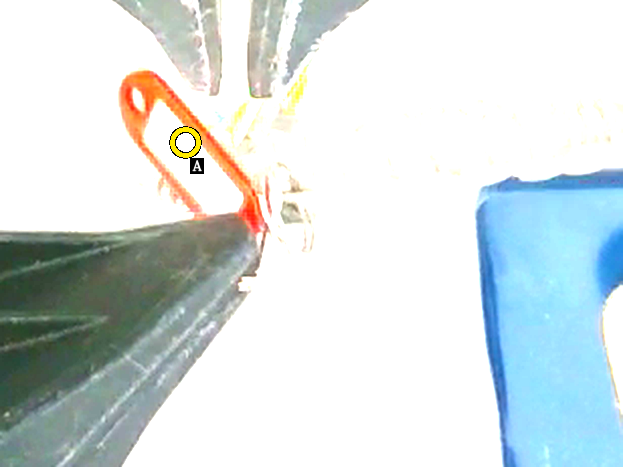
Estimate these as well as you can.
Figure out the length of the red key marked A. I'd guess 38 millimeters.
